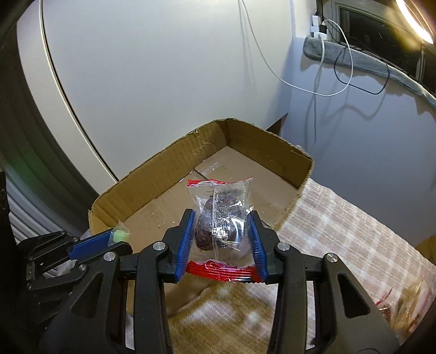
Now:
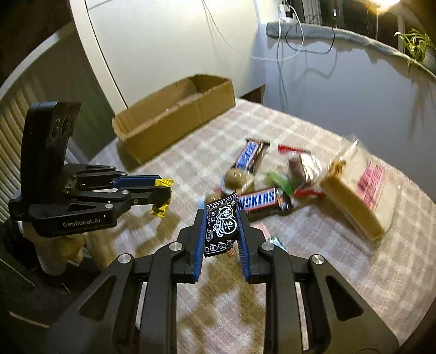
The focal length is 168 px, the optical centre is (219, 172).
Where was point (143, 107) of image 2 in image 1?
[140, 181]
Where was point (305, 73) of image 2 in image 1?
[342, 109]
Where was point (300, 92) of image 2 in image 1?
[331, 129]
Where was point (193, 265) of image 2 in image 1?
on the gripper
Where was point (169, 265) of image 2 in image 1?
on the gripper
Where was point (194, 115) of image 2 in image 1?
hidden
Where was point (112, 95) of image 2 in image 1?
[81, 154]
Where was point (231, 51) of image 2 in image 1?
[263, 71]
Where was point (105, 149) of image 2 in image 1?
hidden
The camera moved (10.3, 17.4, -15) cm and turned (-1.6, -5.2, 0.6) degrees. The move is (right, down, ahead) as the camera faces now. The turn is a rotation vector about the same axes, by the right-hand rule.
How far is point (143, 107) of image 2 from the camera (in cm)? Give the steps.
In image 1: (140, 181)
Lens distortion: too large to triangulate
Depth ≈ 37.6 cm
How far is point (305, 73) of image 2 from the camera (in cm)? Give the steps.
In image 1: (342, 109)
Lens distortion: too large to triangulate
Depth ≈ 53.3 cm
